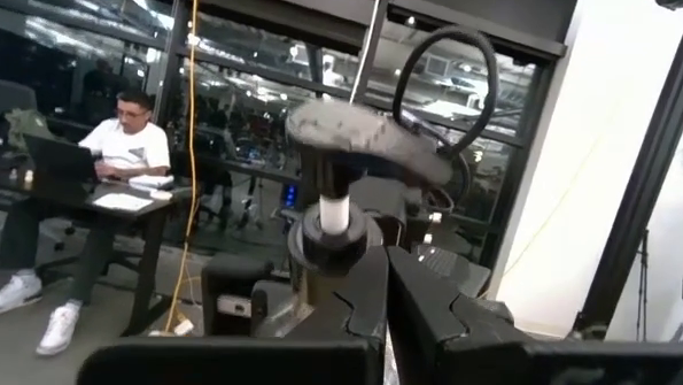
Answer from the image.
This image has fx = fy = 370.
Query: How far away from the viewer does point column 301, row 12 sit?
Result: 9.9 feet
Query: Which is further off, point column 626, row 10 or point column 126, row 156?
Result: Point column 626, row 10
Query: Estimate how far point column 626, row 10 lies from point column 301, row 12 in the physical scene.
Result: 8.0 feet
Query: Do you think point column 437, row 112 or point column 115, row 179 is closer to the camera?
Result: Point column 115, row 179
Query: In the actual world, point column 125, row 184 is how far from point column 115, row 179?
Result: 0.2 feet
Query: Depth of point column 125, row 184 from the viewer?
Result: 6.9 feet
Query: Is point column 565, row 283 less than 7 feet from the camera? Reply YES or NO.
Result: NO
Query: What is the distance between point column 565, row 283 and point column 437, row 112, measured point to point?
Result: 5.9 feet
